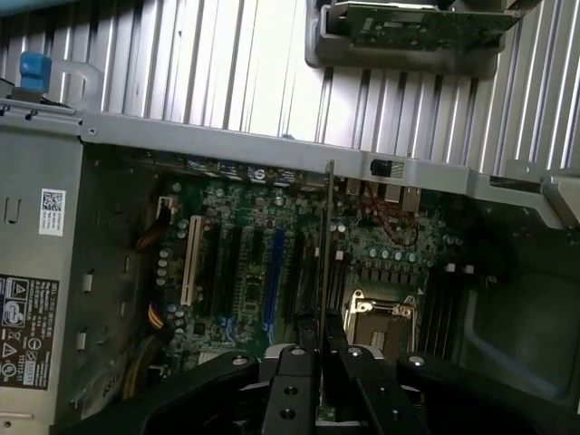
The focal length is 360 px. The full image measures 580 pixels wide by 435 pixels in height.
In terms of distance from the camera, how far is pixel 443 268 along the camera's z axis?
0.365 metres

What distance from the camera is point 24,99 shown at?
19.6 cm

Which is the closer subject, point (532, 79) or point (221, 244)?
point (221, 244)

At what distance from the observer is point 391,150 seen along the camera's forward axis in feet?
1.243

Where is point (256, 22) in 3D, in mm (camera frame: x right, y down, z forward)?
(-34, -204, 363)

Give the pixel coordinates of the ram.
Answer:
(326, 236)

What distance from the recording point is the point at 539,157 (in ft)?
1.278

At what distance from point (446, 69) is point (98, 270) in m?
0.379

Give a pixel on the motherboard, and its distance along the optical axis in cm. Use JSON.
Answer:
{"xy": [246, 273], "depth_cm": 35.7}

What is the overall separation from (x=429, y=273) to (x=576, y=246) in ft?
0.460

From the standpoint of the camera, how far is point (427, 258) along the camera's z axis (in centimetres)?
37.0

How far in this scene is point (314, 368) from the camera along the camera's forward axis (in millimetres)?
101

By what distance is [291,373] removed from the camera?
96mm

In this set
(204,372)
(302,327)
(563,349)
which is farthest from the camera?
(563,349)

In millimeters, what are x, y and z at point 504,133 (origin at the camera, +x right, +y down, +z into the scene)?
(235, -96, 386)

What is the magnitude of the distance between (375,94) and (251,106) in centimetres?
13.2

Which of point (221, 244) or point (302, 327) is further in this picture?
point (221, 244)

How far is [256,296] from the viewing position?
35.9 centimetres

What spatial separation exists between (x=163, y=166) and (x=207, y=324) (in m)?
0.173
